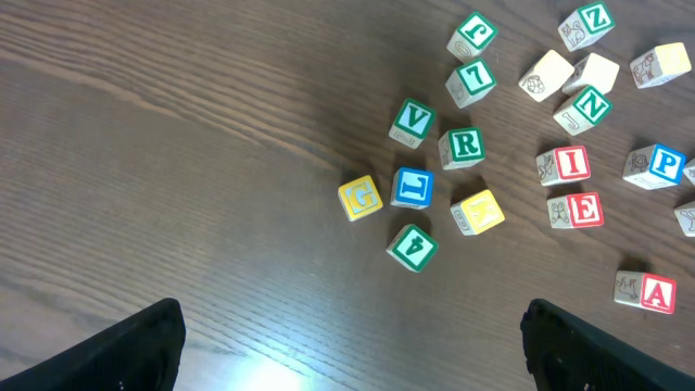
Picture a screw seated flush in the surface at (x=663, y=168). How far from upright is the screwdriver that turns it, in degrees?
1°
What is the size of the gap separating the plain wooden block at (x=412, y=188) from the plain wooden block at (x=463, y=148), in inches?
0.8 in
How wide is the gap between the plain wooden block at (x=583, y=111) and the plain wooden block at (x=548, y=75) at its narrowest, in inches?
0.6 in
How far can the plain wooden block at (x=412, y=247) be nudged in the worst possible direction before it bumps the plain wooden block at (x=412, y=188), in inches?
0.7 in
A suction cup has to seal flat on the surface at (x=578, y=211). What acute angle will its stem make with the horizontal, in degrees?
87°
